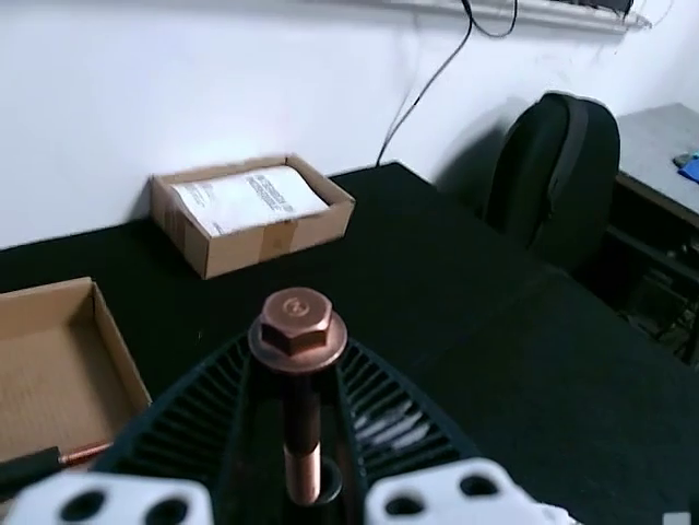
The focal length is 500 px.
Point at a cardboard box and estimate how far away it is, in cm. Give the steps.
Location: (60, 378)
Edge pixels: (67, 281), (76, 452)
Apparent span = √((76 - 67)² + (452 - 281)²) = 171 px
True span ≈ 11.9 cm
Distance = focal length · true span / apparent span = 500 · 11.9 / 171 = 34.8 cm
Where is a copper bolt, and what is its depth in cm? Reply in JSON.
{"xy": [297, 328], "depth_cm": 10.8}
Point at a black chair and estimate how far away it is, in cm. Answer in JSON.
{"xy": [553, 176], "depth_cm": 95.9}
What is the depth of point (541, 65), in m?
0.96
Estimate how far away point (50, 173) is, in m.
0.41
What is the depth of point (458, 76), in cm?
78.9
